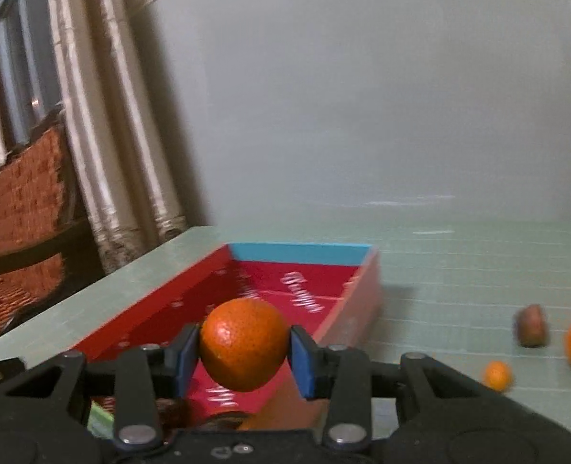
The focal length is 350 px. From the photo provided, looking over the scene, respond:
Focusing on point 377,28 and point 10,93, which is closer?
point 377,28

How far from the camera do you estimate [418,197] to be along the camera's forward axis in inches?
20.29

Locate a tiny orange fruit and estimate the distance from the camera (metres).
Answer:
[497,375], 0.183 metres

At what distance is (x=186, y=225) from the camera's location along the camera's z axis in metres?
0.778

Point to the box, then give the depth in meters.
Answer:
[350,313], 0.241 meters

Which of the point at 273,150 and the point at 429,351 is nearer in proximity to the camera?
the point at 429,351

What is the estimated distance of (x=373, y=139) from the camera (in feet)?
1.719

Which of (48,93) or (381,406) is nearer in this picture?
(381,406)

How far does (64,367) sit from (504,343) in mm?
276

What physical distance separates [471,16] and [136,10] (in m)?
0.703

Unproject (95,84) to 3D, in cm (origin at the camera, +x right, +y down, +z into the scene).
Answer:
(-39.2, -32.0, 63.0)

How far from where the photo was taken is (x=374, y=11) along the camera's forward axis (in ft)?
1.448

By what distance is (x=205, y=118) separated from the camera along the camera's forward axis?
26.92 inches

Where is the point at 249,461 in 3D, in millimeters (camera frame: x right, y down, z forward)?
(-5, 37, 49)

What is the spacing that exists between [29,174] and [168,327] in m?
1.008

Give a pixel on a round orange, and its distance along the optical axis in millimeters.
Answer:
(244, 343), 113 millimeters

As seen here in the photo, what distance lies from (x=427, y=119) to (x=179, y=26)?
0.520 m

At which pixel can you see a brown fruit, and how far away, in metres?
(532, 331), 0.201 metres

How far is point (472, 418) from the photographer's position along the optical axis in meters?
0.057

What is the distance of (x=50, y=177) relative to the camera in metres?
0.807

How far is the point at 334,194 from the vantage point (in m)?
0.593
